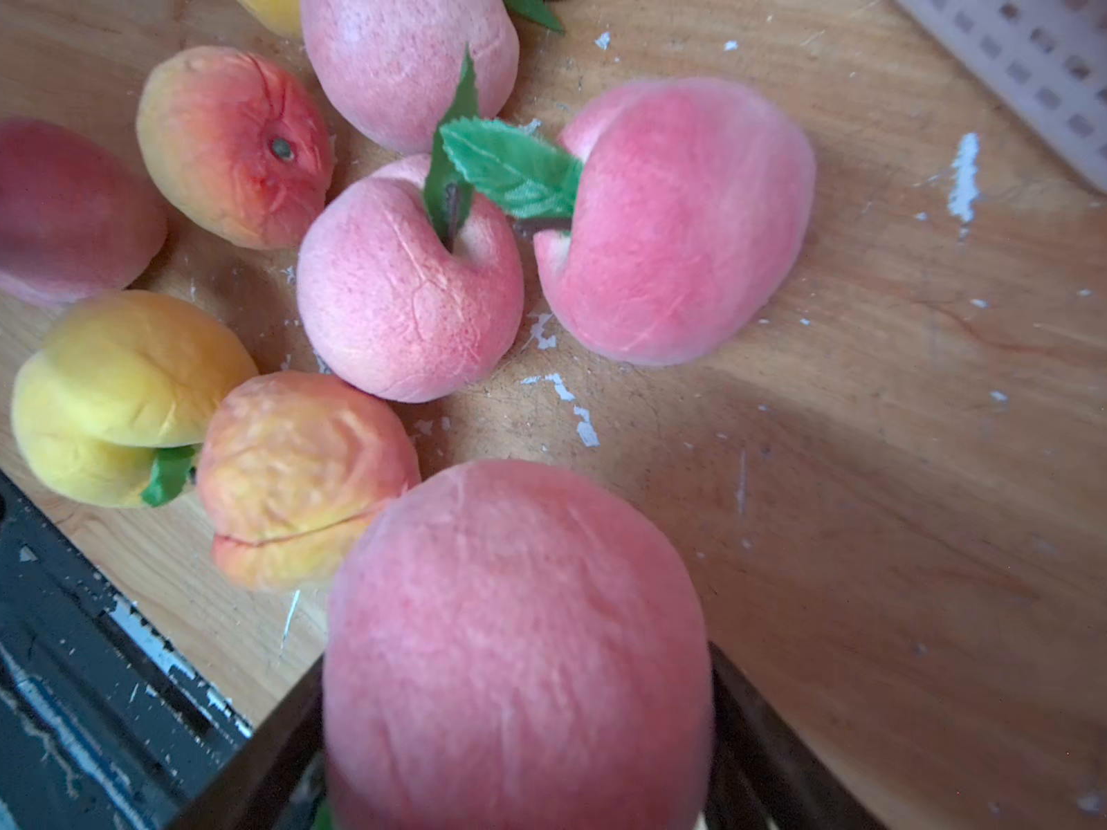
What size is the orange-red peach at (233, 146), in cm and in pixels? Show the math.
Physical size ~ 6.5 cm
Edges: (195, 221), (275, 65)
Size in the image = sqrt((275 - 195)**2 + (221 - 65)**2) = 175 px
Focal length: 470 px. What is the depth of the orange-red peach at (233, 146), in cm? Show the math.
Depth = focal length * physical size / size in the image = 470 * 6.5 / 175 = 17.5 cm
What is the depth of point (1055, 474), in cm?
13.4
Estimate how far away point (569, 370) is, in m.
0.180
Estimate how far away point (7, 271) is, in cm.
20.8
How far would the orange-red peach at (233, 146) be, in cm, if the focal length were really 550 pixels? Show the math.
Depth = focal length * physical size / size in the image = 550 * 6.5 / 175 = 20.4 cm
